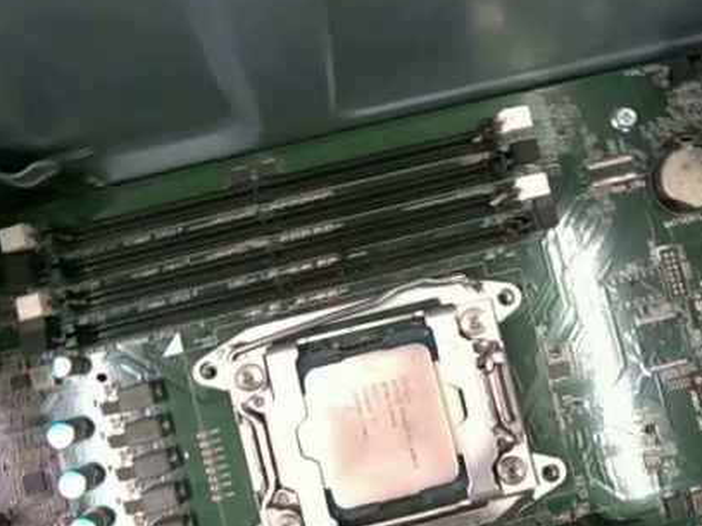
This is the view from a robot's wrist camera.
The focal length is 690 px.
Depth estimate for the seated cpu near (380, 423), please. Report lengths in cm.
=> 19.9 cm
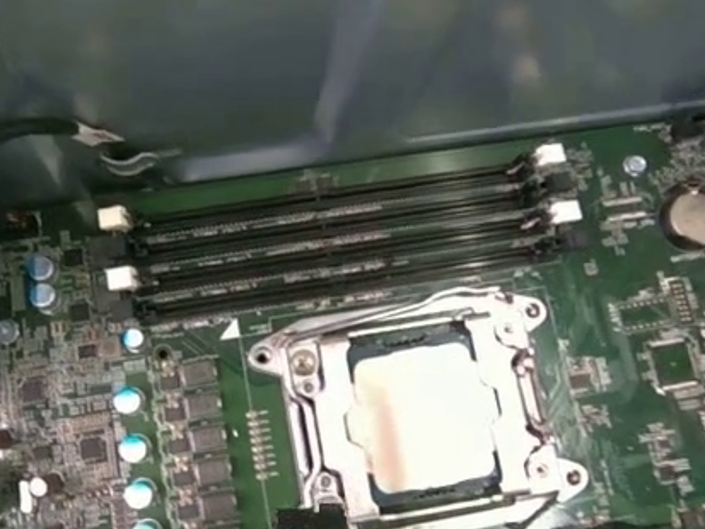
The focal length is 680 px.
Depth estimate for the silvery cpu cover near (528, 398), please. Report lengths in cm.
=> 22.8 cm
